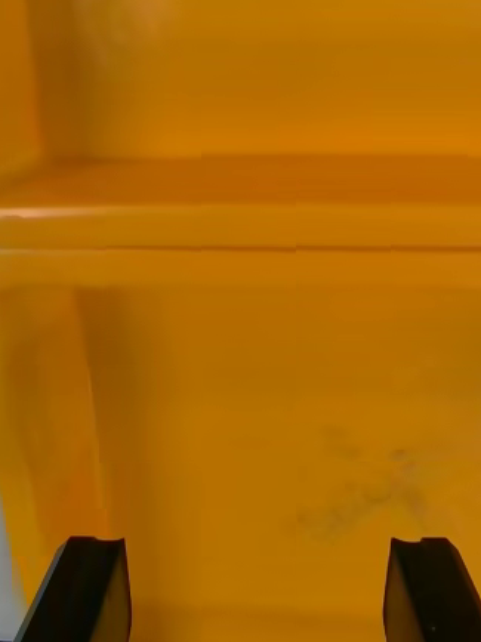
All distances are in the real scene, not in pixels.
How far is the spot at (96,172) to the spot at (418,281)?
~13.3 centimeters
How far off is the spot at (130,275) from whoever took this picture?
20.5 centimeters from the camera.
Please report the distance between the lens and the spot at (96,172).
The depth is 23.5 centimeters.
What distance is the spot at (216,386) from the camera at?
I'd estimate 29.5 centimeters.
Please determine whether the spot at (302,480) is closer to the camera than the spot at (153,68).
no
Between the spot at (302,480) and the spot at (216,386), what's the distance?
Straight line: 7.0 centimeters.
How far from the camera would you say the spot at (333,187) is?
Estimated at 20.5 centimeters.
